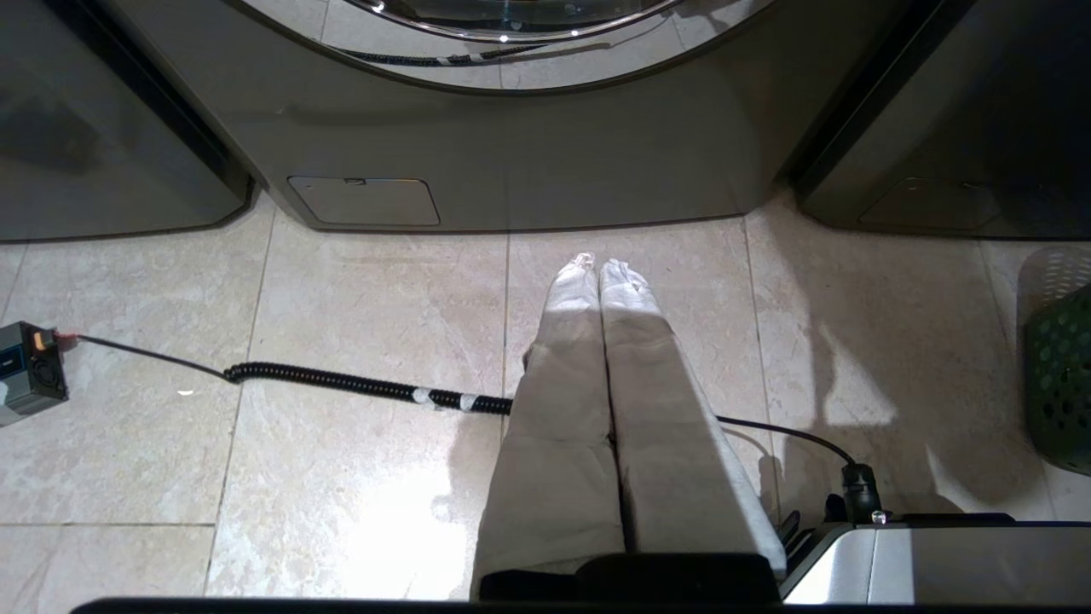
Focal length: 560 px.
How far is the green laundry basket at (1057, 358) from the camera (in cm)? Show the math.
True span ≈ 19.6 cm
Edge pixels: (1057, 300), (1057, 465)
Apparent span = 465 − 300 = 165 px
Distance from the camera = focal length × true span / apparent span = 560 × 19.6 / 165 = 66.5 cm
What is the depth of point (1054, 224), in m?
0.72
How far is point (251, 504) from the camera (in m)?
0.66
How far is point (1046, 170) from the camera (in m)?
0.61
